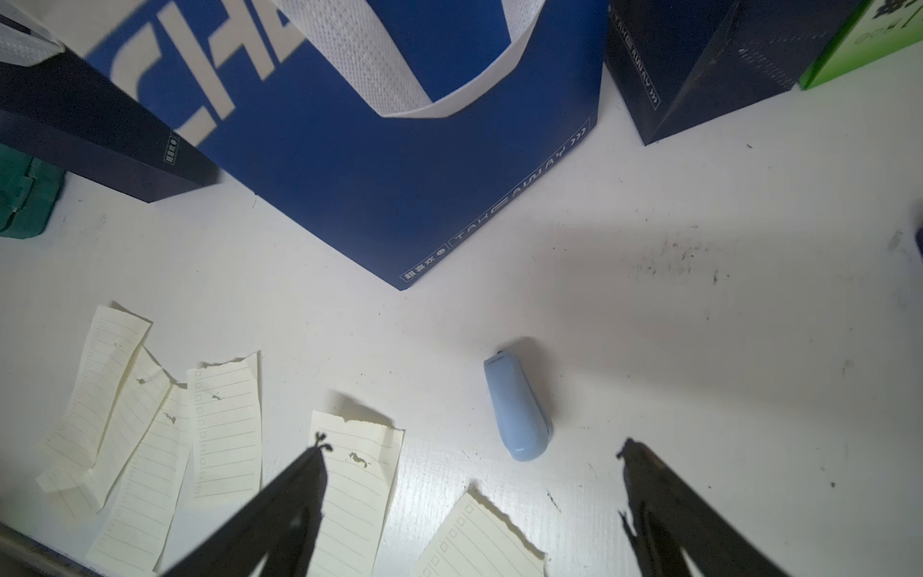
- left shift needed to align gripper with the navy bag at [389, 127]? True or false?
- True
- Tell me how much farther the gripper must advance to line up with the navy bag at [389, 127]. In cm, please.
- 10.7 centimeters
